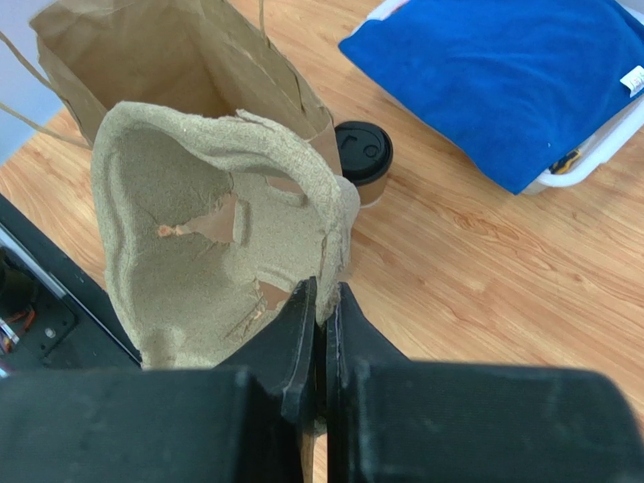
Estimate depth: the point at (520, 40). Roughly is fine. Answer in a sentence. The camera is 0.51 m from the point at (520, 40).
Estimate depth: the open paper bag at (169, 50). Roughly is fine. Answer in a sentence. The camera is 0.45 m from the open paper bag at (169, 50).
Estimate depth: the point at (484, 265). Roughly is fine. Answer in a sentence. The camera is 0.54 m from the point at (484, 265).
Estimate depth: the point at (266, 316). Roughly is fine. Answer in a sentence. The camera is 0.17 m from the point at (266, 316).
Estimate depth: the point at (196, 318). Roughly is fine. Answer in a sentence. The camera is 0.17 m from the point at (196, 318).
